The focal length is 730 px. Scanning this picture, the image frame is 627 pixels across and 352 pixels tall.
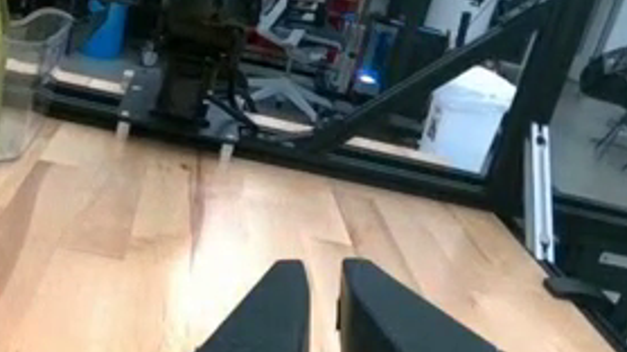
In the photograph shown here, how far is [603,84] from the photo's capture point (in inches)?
41.44

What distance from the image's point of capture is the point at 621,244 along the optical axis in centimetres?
85.1

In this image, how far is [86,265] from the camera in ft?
1.564

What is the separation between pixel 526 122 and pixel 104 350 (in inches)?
21.50

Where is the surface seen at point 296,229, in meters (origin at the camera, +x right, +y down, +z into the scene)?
(-0.016, 0.046, 0.632)

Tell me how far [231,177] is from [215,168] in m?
0.025

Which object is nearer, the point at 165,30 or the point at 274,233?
the point at 274,233

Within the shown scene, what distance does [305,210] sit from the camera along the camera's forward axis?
67.3cm

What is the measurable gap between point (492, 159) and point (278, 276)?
2.498 ft

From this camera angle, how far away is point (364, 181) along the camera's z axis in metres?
0.795

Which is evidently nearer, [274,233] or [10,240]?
[10,240]

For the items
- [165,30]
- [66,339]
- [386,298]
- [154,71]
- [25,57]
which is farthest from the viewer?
[154,71]

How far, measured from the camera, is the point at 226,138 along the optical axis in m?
0.737

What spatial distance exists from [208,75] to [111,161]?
0.144 metres

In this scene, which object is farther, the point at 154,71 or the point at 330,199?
the point at 154,71

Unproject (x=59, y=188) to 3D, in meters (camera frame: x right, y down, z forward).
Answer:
(-0.205, 0.010, 0.574)

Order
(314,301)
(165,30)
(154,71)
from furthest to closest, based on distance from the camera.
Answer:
(154,71)
(165,30)
(314,301)

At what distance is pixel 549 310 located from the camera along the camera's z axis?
618 millimetres

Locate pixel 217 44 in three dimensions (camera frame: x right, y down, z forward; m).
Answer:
(-0.096, -0.130, 0.717)

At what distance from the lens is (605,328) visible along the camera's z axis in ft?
2.014

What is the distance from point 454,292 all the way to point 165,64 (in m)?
0.363

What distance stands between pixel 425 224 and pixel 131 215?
29.9 cm

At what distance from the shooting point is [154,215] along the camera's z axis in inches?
22.73
